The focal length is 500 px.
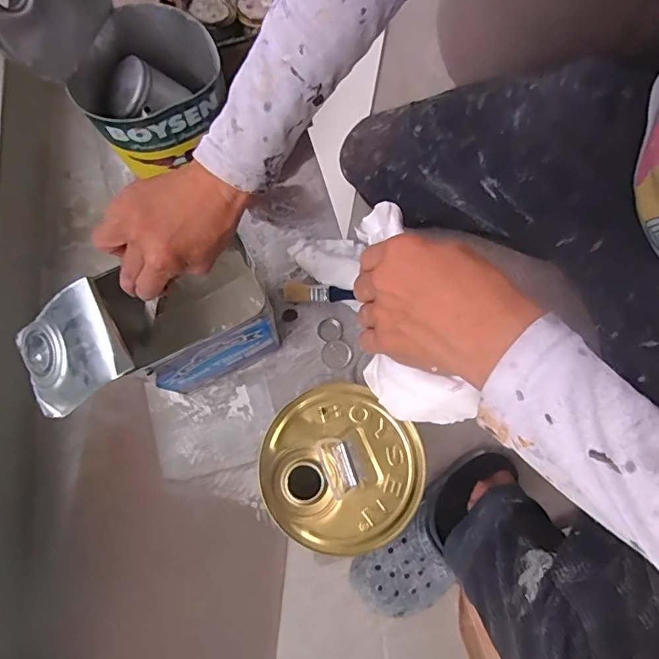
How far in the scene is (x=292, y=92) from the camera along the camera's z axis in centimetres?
36.1

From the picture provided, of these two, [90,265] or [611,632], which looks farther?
[90,265]

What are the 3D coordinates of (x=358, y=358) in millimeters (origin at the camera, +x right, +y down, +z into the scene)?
(41, 40, 686)

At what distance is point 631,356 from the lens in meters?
0.388

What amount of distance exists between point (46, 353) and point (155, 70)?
0.378 metres

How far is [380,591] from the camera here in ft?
1.991

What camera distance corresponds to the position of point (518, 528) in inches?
18.23

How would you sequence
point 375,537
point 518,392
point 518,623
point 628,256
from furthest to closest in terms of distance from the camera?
point 375,537, point 628,256, point 518,623, point 518,392

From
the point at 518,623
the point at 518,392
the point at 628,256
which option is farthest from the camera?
the point at 628,256

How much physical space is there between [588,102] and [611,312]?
0.748 ft

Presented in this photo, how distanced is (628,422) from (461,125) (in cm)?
41.0

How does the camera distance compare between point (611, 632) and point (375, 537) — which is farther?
point (375, 537)

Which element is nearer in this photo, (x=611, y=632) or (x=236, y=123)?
(x=611, y=632)

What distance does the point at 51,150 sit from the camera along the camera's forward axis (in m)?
0.717

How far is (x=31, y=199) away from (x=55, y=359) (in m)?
0.337

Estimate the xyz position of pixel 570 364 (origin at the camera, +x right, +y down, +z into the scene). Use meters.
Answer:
(0.121, 0.017, 0.248)

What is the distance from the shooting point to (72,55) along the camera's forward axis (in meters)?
0.538

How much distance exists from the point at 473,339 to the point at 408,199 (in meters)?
0.393

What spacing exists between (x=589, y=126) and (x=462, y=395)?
33.5 cm

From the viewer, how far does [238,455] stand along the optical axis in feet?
2.219

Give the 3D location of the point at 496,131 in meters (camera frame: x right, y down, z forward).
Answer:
(0.178, -0.210, 0.527)

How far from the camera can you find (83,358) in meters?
0.457

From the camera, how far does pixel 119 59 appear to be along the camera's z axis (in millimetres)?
623
